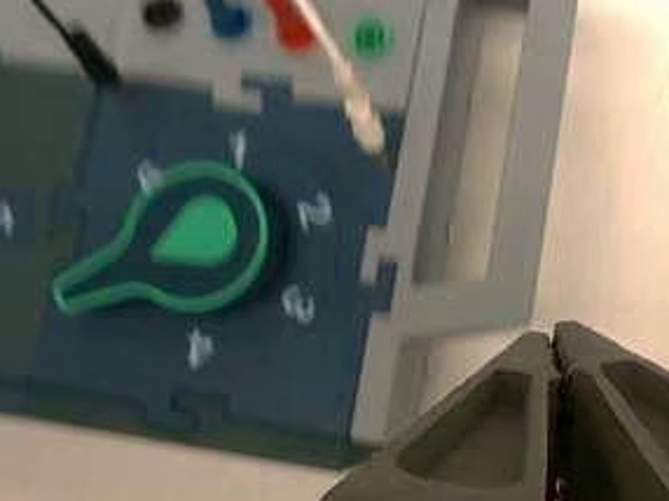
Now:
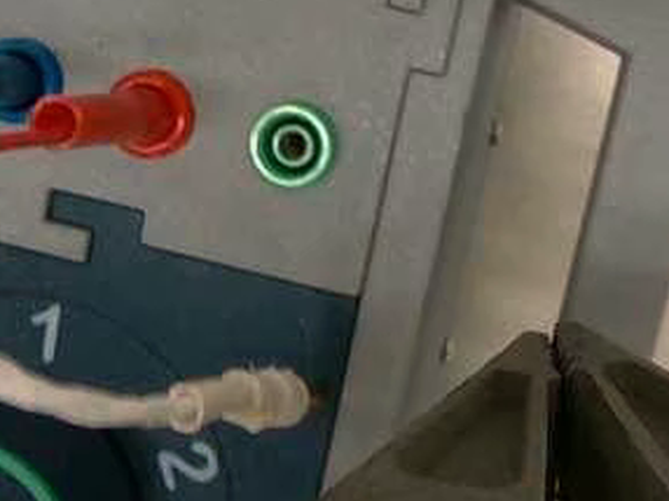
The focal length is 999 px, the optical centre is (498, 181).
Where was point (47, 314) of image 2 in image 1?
[239, 134]
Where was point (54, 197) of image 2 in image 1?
[245, 73]
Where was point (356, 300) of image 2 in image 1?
[403, 114]
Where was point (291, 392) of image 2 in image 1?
[377, 122]
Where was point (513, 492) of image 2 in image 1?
on the gripper
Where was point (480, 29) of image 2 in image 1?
out of view
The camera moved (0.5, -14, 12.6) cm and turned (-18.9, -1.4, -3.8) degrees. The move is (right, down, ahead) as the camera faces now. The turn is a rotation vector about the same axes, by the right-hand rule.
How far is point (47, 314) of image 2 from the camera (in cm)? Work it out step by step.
Match in image 1: (239, 134)
Lens distortion: small
Corrected for the turn = (239, 134) rotated by (18.9, 1.4, 3.8) degrees = (262, -231)
Disparity in y = -231 - 314 = -545 px
Pixels from centre = -231 - 181 = -412 px
Depth = (focal length × move down - pixels from centre × move ahead) / disparity = (999 × (-14) - (-412) × 12.6) / (-545) = (-13986 - (-5191.2)) / (-545) = -8794.8 / (-545) = 16.1 cm
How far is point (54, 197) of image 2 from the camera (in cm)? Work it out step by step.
Match in image 1: (245, 73)
Lens distortion: small
Corrected for the turn = (245, 73) rotated by (18.9, 1.4, 3.8) degrees = (267, -302)
Disparity in y = -302 - 197 = -499 px
Pixels from centre = -302 - 181 = -483 px
Depth = (focal length × move down - pixels from centre × move ahead) / disparity = (999 × (-14) - (-483) × 12.6) / (-499) = (-13986 - (-6085.8)) / (-499) = -7900.2 / (-499) = 15.8 cm
